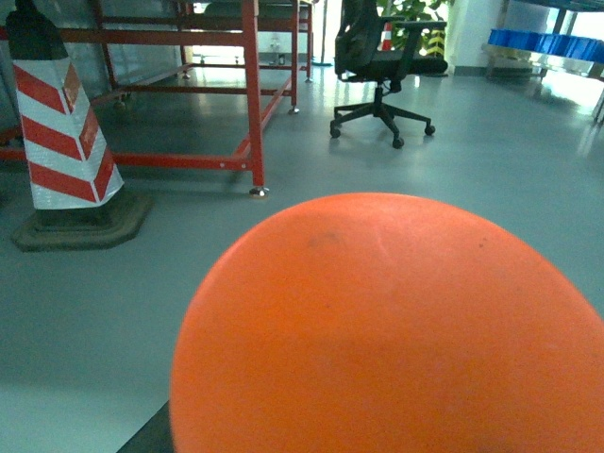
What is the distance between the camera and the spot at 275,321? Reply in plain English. The spot at 275,321 sits about 70 mm away.
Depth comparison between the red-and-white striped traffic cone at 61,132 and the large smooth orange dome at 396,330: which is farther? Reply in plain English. The red-and-white striped traffic cone is further away.
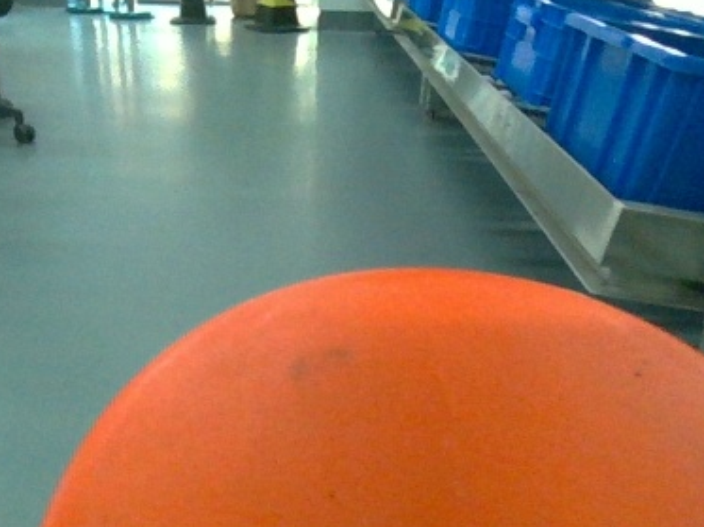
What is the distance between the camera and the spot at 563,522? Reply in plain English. The spot at 563,522 sits about 69 mm away.
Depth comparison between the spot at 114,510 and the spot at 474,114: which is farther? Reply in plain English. The spot at 474,114 is further away.
